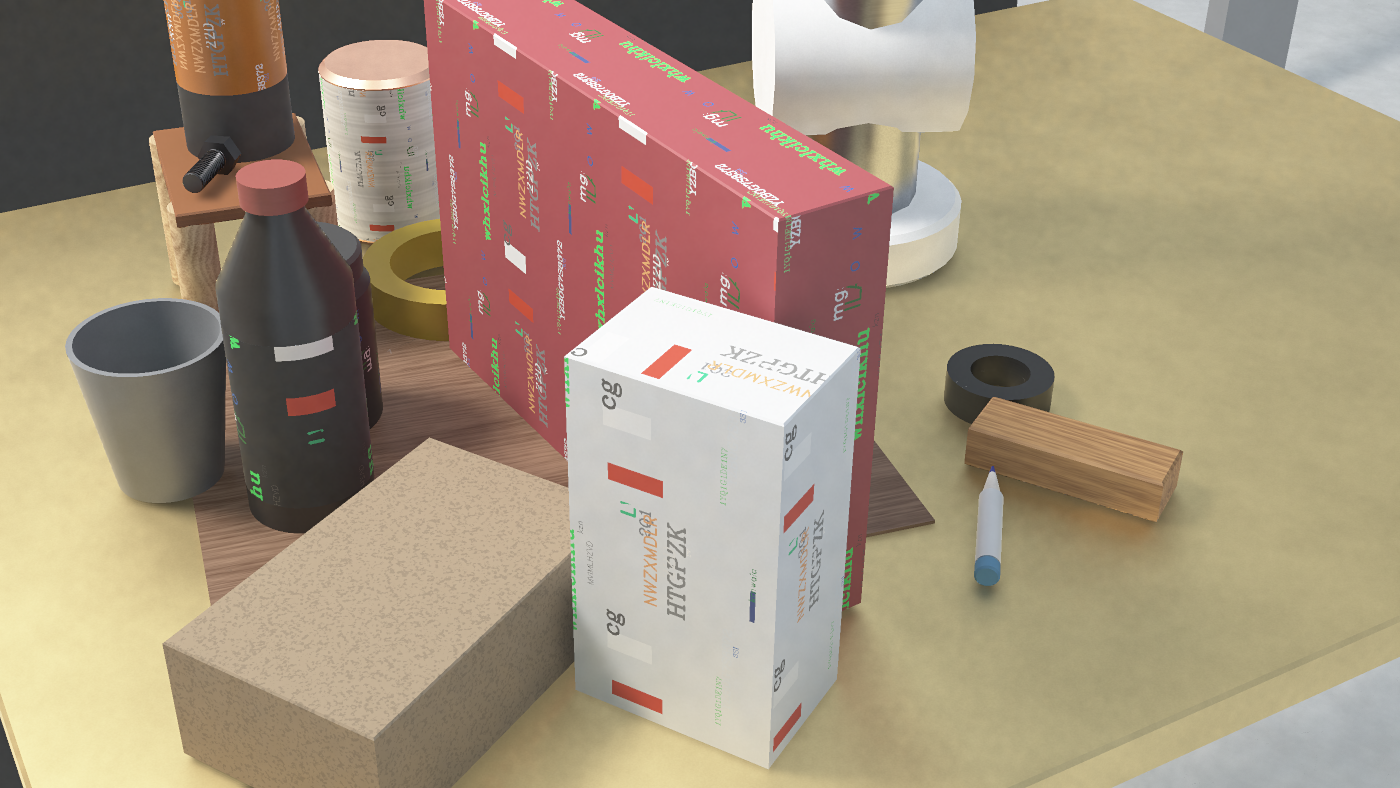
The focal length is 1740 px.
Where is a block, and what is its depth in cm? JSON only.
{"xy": [1074, 458], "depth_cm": 85.8}
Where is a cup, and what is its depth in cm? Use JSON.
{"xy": [156, 409], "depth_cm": 81.5}
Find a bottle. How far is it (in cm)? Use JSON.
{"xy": [292, 355], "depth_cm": 78.1}
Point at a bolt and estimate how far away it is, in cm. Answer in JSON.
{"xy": [211, 162], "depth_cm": 93.6}
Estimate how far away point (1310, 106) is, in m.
1.29
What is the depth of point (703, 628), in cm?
68.7
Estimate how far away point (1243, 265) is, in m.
1.08
